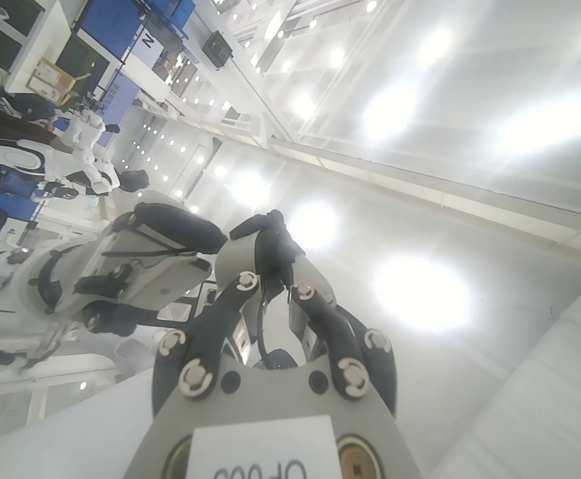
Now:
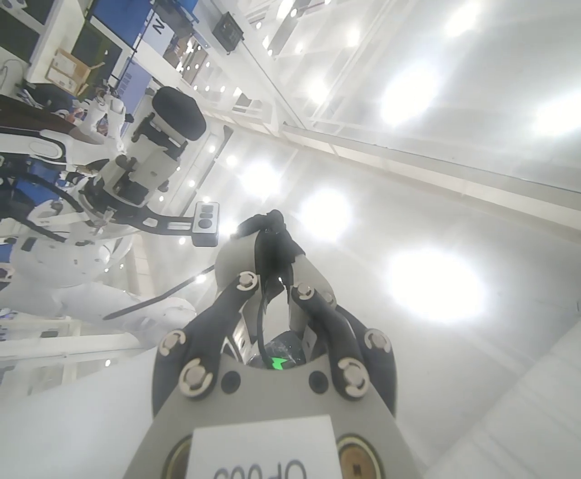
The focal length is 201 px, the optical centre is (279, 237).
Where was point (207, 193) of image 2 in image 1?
[195, 203]
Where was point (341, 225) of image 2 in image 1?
[329, 235]
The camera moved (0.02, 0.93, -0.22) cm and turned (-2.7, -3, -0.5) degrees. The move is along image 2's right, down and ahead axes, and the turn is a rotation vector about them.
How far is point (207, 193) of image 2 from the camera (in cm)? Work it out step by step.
In image 1: (195, 203)
Lens distortion: small
With the camera's turn undone = (195, 203) rotated by (2.7, 3, 0.5) degrees = (207, 193)
Parallax in x = 207 - 207 = 0 px, too small to triangulate
Depth ≈ 586.5 cm
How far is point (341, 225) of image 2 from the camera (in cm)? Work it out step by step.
In image 1: (329, 235)
Lens distortion: small
With the camera's turn undone = (329, 235) rotated by (2.7, 3, 0.5) degrees = (340, 226)
Parallax in x = 340 - 341 = -1 px, too small to triangulate
Depth ≈ 270.9 cm
